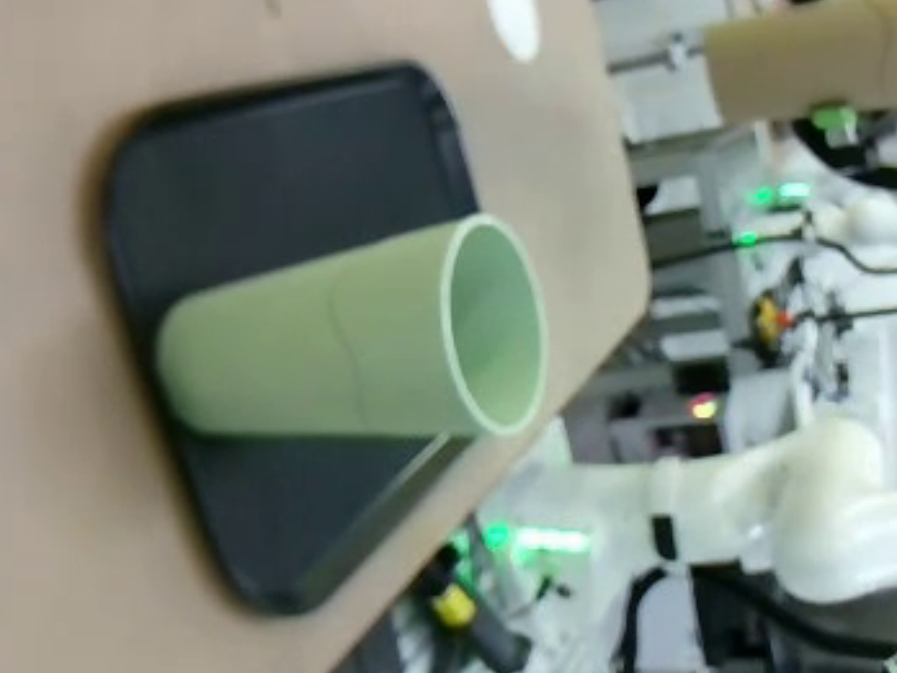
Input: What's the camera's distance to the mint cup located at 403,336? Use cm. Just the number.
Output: 33.2
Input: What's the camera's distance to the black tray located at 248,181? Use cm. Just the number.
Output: 46.6
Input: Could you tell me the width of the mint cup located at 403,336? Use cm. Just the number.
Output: 7.3
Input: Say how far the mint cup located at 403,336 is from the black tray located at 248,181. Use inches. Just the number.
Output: 7.5
